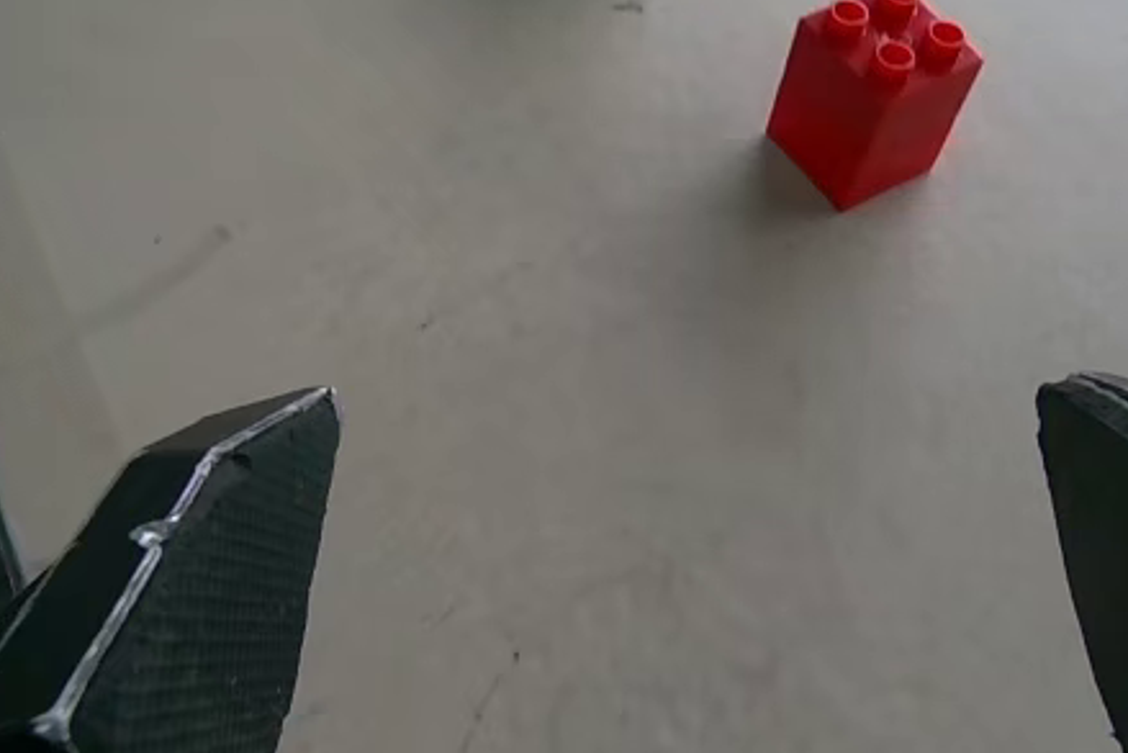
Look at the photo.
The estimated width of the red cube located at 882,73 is 5 centimetres.
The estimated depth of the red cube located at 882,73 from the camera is 21 centimetres.
